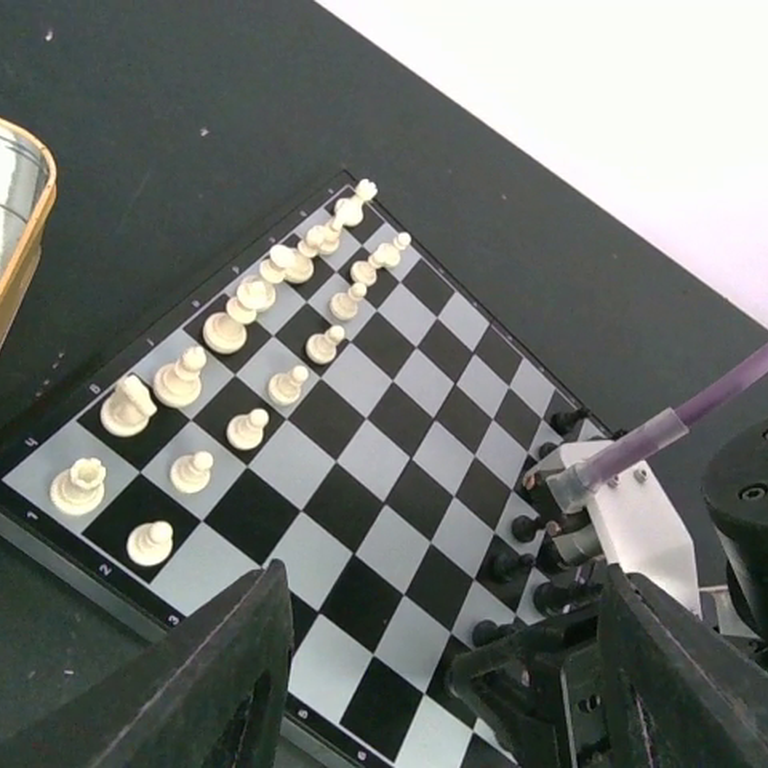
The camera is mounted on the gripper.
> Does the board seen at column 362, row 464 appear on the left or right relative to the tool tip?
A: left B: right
A
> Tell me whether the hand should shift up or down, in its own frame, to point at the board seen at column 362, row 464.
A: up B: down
B
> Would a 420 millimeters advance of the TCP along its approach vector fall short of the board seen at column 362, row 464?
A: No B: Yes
A
